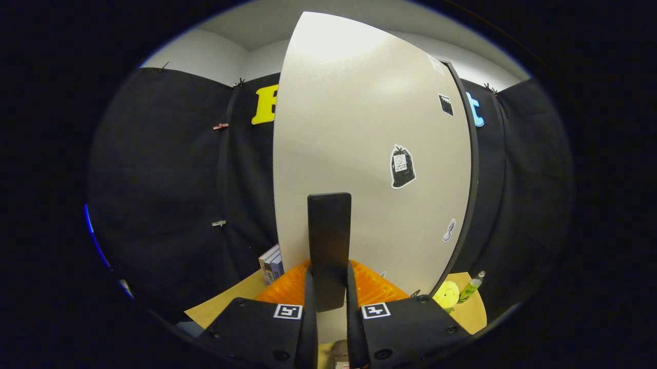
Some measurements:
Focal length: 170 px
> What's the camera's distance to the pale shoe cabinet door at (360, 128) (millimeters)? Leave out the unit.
137
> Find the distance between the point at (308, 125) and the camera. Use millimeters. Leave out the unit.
132
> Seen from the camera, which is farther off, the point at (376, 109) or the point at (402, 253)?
point at (402, 253)
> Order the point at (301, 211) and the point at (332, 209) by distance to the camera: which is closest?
point at (332, 209)
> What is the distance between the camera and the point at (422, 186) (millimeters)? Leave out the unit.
151
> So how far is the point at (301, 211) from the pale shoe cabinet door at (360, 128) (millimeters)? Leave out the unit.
97
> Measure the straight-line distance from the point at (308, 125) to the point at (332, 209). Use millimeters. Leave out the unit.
83
